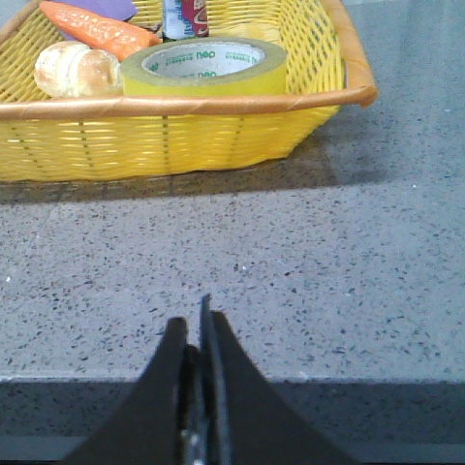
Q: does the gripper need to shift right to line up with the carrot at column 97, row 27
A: no
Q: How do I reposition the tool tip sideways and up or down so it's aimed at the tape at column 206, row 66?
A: 0.9 cm to the right, 5.4 cm up
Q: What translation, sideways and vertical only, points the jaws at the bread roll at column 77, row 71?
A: 9.4 cm to the left, 4.9 cm up
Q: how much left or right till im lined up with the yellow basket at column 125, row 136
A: 4.1 cm to the left
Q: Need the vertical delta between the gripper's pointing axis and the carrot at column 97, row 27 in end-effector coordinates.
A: 8.3 cm up
